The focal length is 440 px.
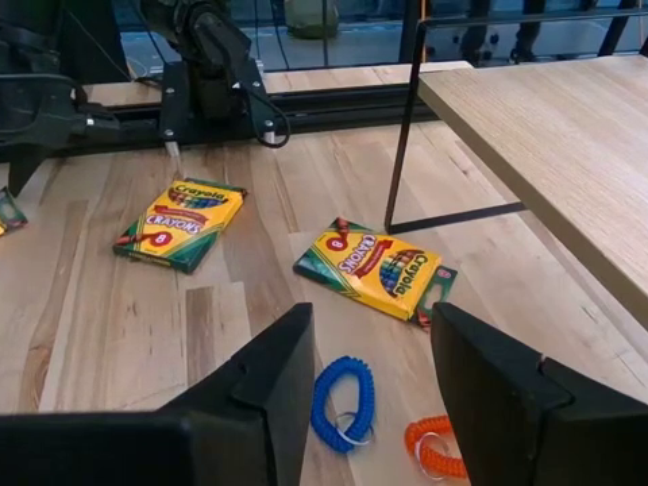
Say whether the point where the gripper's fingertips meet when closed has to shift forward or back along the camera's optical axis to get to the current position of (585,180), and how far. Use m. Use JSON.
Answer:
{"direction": "forward", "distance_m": 0.107}

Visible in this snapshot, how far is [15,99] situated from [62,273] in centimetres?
13.8

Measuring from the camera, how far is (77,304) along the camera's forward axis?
0.330 metres

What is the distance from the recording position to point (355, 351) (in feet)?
1.001

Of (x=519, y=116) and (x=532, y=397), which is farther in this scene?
(x=519, y=116)

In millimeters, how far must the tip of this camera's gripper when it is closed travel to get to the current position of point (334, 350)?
205

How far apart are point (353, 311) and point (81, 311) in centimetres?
20.0

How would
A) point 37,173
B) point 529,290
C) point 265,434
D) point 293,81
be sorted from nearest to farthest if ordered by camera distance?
1. point 265,434
2. point 529,290
3. point 37,173
4. point 293,81

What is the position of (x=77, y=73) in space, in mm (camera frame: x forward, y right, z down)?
(782, -435, -299)

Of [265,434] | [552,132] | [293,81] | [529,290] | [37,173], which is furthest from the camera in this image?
[293,81]

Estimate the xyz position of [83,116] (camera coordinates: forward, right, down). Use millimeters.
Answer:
(363, -197, -103)

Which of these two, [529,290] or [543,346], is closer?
[543,346]

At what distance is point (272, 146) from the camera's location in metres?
0.496

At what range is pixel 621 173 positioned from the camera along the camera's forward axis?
0.221 metres

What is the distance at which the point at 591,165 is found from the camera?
0.226 meters

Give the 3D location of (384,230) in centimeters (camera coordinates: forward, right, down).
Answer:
(40.2, 5.6, -1.2)

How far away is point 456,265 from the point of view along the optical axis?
36.8 cm

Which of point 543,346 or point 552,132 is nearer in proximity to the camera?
point 552,132

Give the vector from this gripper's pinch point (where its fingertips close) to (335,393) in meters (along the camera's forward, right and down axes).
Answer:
(0.173, -0.007, 0.078)

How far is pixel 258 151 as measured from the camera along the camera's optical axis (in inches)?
19.39

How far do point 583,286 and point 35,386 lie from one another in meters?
0.407

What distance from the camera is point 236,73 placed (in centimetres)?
47.2

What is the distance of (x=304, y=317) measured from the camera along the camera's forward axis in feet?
0.312

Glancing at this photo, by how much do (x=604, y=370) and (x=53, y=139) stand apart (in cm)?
45.8

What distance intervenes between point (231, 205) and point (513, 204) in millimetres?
275

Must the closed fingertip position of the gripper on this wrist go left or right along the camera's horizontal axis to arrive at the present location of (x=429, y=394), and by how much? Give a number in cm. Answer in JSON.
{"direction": "right", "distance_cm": 5.5}

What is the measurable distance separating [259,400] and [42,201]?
0.442 meters
